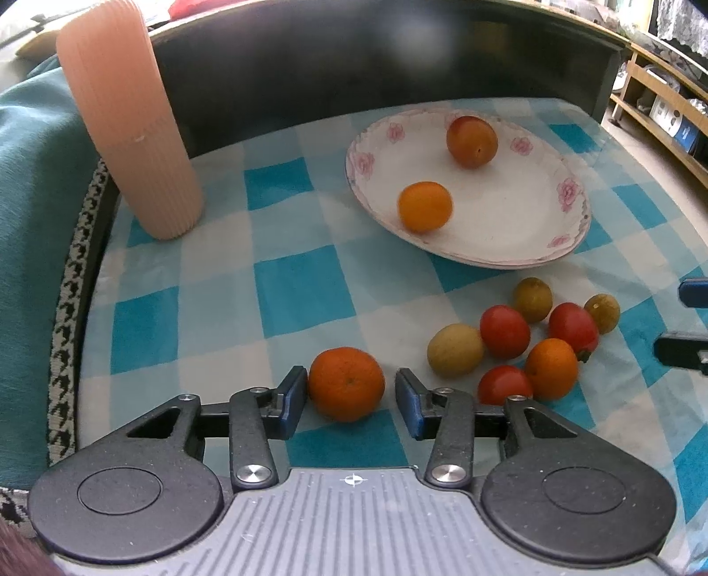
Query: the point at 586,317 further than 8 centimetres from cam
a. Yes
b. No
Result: a. Yes
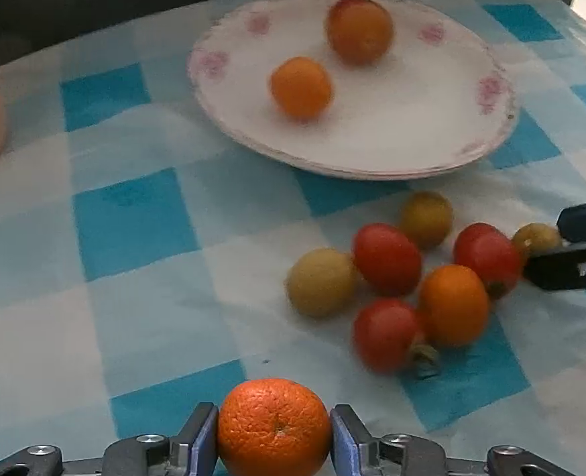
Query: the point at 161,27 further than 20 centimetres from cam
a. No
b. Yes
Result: b. Yes
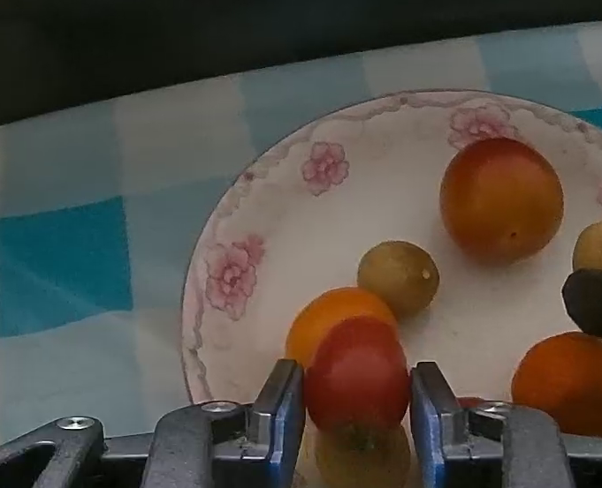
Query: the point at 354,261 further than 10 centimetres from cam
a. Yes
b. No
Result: a. Yes
